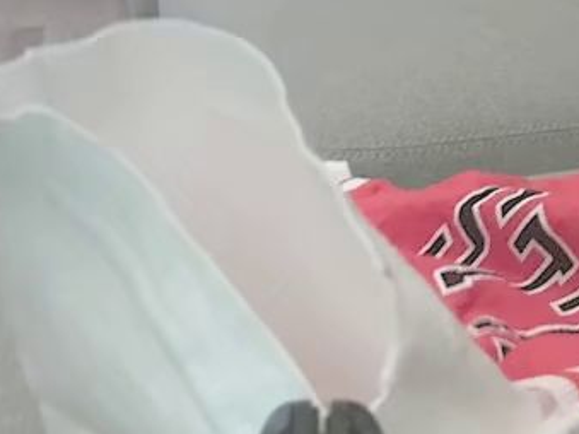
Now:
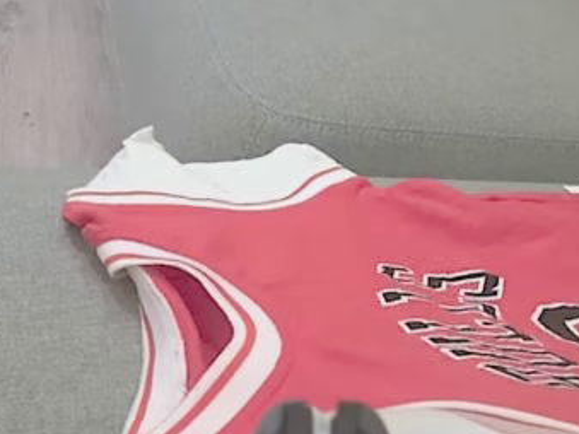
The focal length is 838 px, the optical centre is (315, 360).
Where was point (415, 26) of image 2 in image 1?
[471, 32]
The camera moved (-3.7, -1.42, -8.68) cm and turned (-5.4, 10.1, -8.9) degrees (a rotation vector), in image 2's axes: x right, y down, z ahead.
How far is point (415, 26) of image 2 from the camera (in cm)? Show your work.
Same point in image 1: (471, 32)
Lens distortion: small
Without the rotation = (471, 32) rotated by (5.4, -10.1, 8.9) degrees = (381, -36)
Disparity in y = -36 − 26 = -62 px
Pixels from centre = -36 − 360 = -396 px
Depth = (focal length × move down − pixels from centre × move ahead) / disparity = (838 × (-1.42) − (-396) × (-8.68)) / (-62) = (-1189.96 − 3437.28) / (-62) = -4627.24 / (-62) = 74.6 cm
